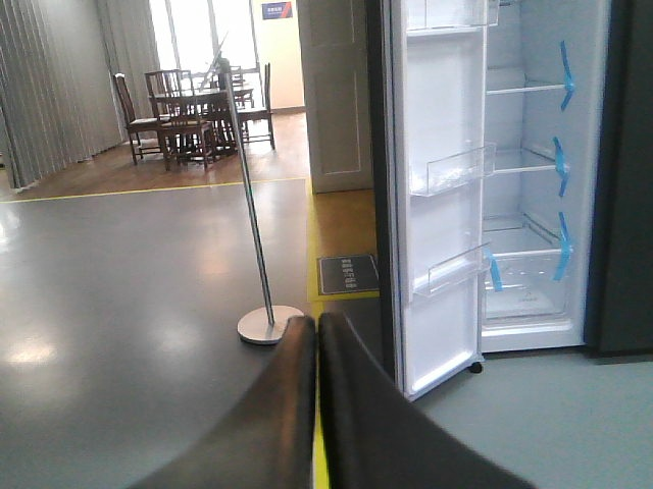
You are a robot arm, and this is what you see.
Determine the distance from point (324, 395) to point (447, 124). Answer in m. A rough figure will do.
1.3
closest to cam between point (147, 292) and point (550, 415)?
point (550, 415)
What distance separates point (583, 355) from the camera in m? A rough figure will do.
1.7
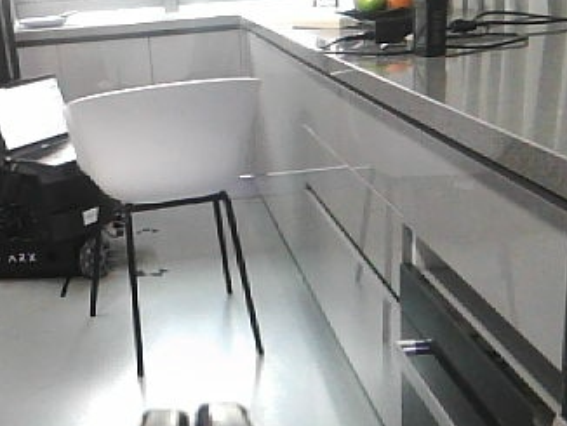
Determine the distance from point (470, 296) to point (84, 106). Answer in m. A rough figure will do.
1.4
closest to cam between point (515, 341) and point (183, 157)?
point (515, 341)
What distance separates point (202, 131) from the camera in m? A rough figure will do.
2.3
